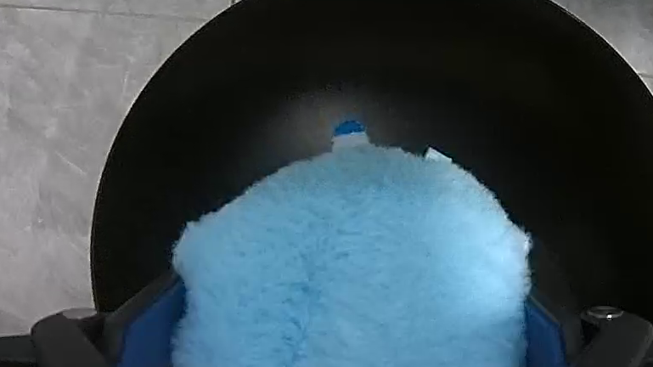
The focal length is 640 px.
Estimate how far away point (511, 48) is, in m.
0.26
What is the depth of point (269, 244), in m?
0.13
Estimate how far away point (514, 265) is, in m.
0.13
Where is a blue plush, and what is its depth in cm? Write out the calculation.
Location: (359, 290)
Endpoints: (187, 297), (523, 310)
Span in the image = sqrt((523 - 187)^2 + (310 - 297)^2) = 336 px
Physical span ≈ 6.9 cm
Distance from the camera = focal length * physical span / span in the image = 640 * 6.9 / 336 = 13.1 cm
